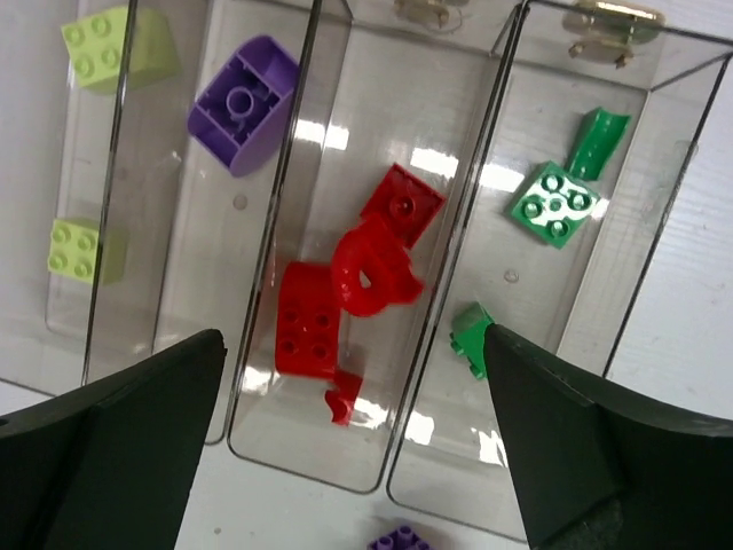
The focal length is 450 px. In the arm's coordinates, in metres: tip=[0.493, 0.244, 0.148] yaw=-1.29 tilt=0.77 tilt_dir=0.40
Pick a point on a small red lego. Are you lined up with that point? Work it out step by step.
Small red lego: at (309, 314)
Spot straight below the gripper: (376, 299)
Offset right in the picture ≈ -0.033 m
Offset up in the picture ≈ -0.007 m
Picture right, in the arm's axes = (cos(yaw), sin(yaw)) = (cos(-1.29), sin(-1.29)) = (0.277, -0.961)
Picture up, in the arm's axes = (-sin(yaw), cos(yaw)) = (0.961, 0.277)
Move = offset right · picture right + offset up · picture up = -0.033 · (0.277, -0.961) + (-0.007) · (0.961, 0.277) = (-0.016, 0.030) m
Target = tip + move = (0.493, 0.244) + (-0.016, 0.030) = (0.477, 0.274) m
Length of the move = √((-0.016)² + 0.030²) = 0.034 m
Lined up (within 0.02 m)? 0.034 ≥ 0.02, so no
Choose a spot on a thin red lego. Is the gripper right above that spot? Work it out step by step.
Thin red lego: at (370, 252)
Spot straight below the gripper: (376, 299)
Offset right in the picture ≈ -0.003 m
Offset up in the picture ≈ 0.024 m
Picture right, in the arm's axes = (cos(yaw), sin(yaw)) = (cos(-1.29), sin(-1.29)) = (0.277, -0.961)
Picture up, in the arm's axes = (-sin(yaw), cos(yaw)) = (0.961, 0.277)
Move = offset right · picture right + offset up · picture up = -0.003 · (0.277, -0.961) + 0.024 · (0.961, 0.277) = (0.022, 0.010) m
Target = tip + move = (0.493, 0.244) + (0.022, 0.010) = (0.515, 0.254) m
Length of the move = √(0.022² + 0.010²) = 0.024 m
Lined up (within 0.02 m)? 0.024 ≥ 0.02, so no
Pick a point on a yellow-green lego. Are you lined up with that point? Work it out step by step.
Yellow-green lego: at (95, 39)
Spot straight below the gripper: (376, 299)
Offset right in the picture ≈ -0.147 m
Offset up in the picture ≈ 0.135 m
Picture right, in the arm's axes = (cos(yaw), sin(yaw)) = (cos(-1.29), sin(-1.29)) = (0.277, -0.961)
Picture up, in the arm's axes = (-sin(yaw), cos(yaw)) = (0.961, 0.277)
Move = offset right · picture right + offset up · picture up = -0.147 · (0.277, -0.961) + 0.135 · (0.961, 0.277) = (0.089, 0.179) m
Target = tip + move = (0.493, 0.244) + (0.089, 0.179) = (0.582, 0.423) m
Length of the move = √(0.089² + 0.179²) = 0.200 m
Lined up (within 0.02 m)? 0.200 ≥ 0.02, so no
